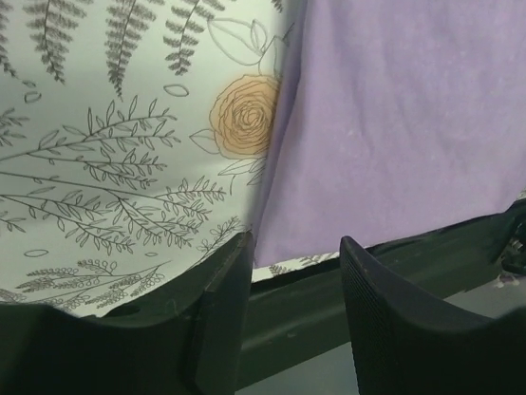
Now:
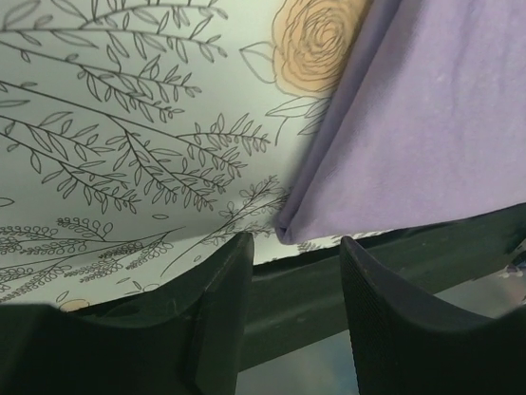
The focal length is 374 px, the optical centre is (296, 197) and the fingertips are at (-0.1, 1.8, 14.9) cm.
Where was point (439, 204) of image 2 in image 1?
[384, 226]
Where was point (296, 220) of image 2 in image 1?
[257, 248]
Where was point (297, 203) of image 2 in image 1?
[256, 235]
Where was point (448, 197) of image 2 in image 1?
[392, 220]
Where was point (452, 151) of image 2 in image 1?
[382, 183]
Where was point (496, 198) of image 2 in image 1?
[442, 216]
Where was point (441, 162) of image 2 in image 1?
[374, 193]
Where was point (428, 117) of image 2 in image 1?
[349, 160]
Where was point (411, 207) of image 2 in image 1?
[358, 230]
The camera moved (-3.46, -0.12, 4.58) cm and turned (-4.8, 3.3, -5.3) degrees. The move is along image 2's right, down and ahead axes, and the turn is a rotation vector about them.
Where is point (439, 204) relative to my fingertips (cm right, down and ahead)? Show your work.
Same point in image 1: (384, 226)
Lens distortion: small
With the camera's turn undone = (384, 226) rotated by (4.8, -3.3, 5.3) degrees = (360, 201)
Parallax in x = 360 - 439 = -79 px
Pixels from centre = 360 - 296 = 64 px
Depth = (focal length × move right - pixels from centre × move ahead) / parallax = (374 × (-3.46) - 64 × 4.58) / (-79) = (-1294.04 - 293.12) / (-79) = -1587.16 / (-79) = 20.1 cm
Right of the camera = (x - centre x) × depth / focal length = (439 - 296) × 20.1 / 374 = 7.7 cm
Down from the camera = (y - centre y) × depth / focal length = (204 - 197) × 20.1 / 374 = 0.4 cm
Offset = (right, down, depth) - fingertips = (7.7, 0.4, 20.1) - (-0.1, 1.8, 14.9) = (7.8, -1.4, 5.2) cm
Between the fingers? no
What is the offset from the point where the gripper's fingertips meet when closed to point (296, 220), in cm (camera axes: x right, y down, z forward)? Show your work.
Same point in image 1: (257, 248)
Lens distortion: small
With the camera's turn undone = (257, 248) rotated by (4.8, -3.3, 5.3) degrees = (232, 212)
Parallax in x = 232 - 296 = -64 px
Pixels from centre = 232 - 296 = -64 px
Depth = (focal length × move right - pixels from centre × move ahead) / parallax = (374 × (-3.46) - (-64) × 4.58) / (-64) = (-1294.04 - (-293.12)) / (-64) = -1000.92 / (-64) = 15.6 cm
Right of the camera = (x - centre x) × depth / focal length = (296 - 296) × 15.6 / 374 = 0.0 cm
Down from the camera = (y - centre y) × depth / focal length = (220 - 197) × 15.6 / 374 = 1.0 cm
Offset = (right, down, depth) - fingertips = (0.0, 1.0, 15.6) - (-0.1, 1.8, 14.9) = (0.1, -0.8, 0.7) cm
Between the fingers? maybe
